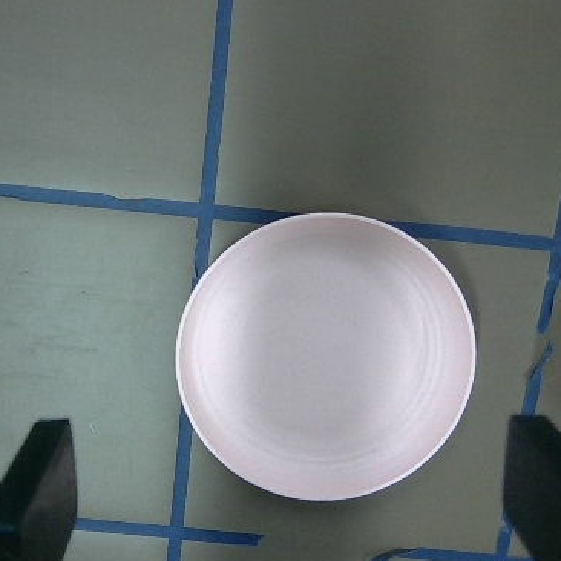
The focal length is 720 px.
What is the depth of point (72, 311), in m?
0.495
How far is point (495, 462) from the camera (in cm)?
51.4
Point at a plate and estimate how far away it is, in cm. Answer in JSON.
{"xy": [327, 337], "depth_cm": 49.4}
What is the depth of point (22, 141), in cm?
47.4
